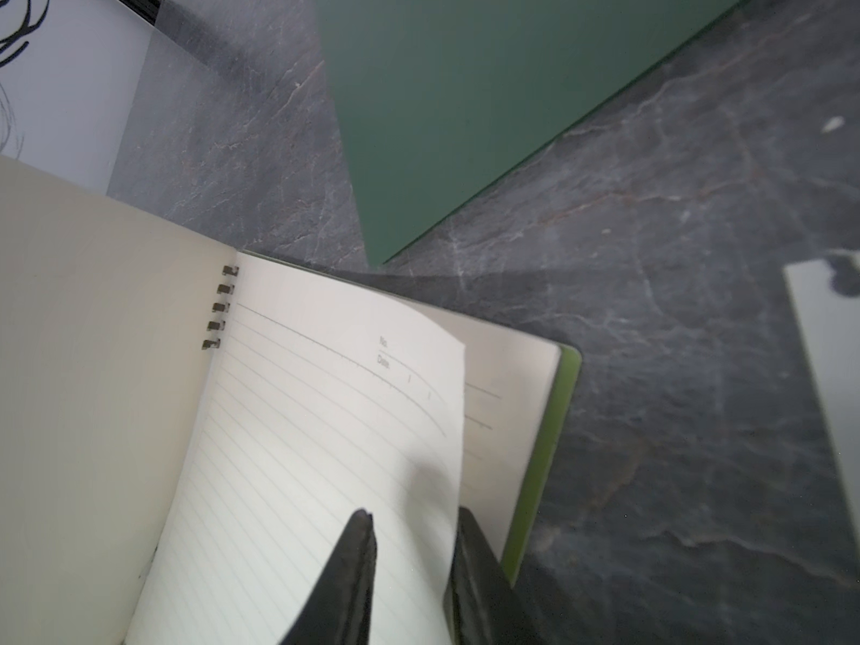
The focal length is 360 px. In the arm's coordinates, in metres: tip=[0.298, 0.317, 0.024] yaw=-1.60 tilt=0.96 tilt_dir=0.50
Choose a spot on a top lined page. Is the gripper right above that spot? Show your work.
Top lined page: at (323, 444)
Where the gripper would land: (433, 521)
Error right in the picture ≈ -0.049 m
Error up in the picture ≈ 0.020 m
Picture right, in the arm's axes = (cos(yaw), sin(yaw)) = (cos(-1.60), sin(-1.60)) = (-0.029, -1.000)
Picture up, in the arm's axes = (-sin(yaw), cos(yaw)) = (1.000, -0.029)
Move = error right × picture right + error up × picture up = -0.049 × (-0.029, -1.000) + 0.020 × (1.000, -0.029) = (0.021, 0.048) m
Target = tip + move = (0.298, 0.317) + (0.021, 0.048) = (0.319, 0.365) m
Distance to move = √(0.021² + 0.048²) = 0.052 m
Lined up (within 0.02 m)? 0.052 ≥ 0.02, so no
